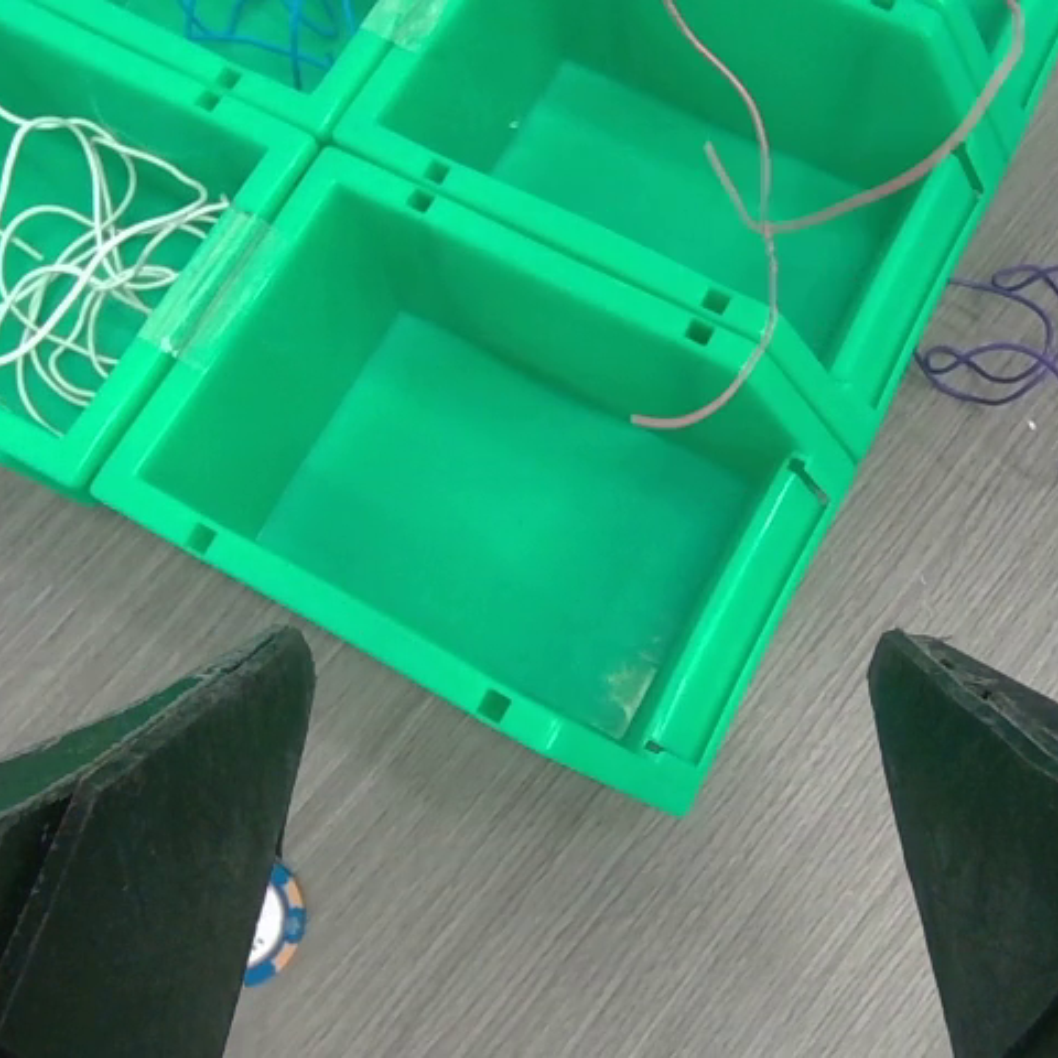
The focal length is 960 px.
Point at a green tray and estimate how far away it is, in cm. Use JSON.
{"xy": [386, 452], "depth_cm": 33.2}
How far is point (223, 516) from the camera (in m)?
0.298
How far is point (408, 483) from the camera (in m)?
0.330
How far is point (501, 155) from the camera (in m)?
0.359
